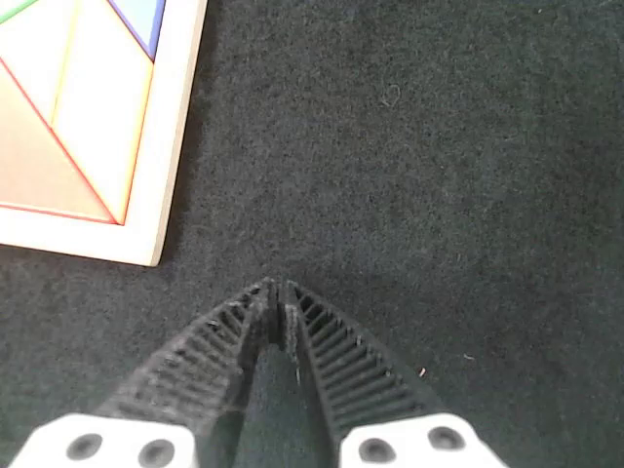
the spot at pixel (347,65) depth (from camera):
5 in
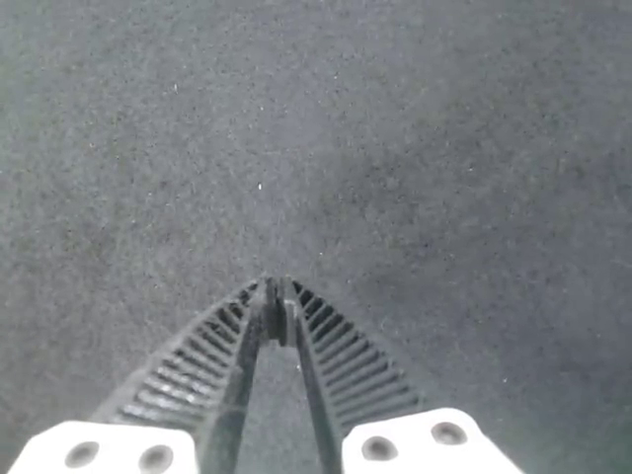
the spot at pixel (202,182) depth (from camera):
6 in
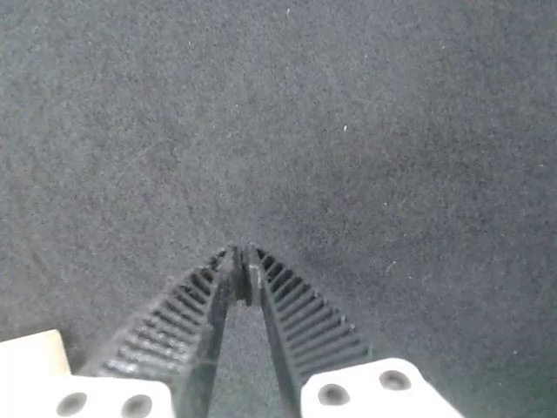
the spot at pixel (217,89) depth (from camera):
6 in
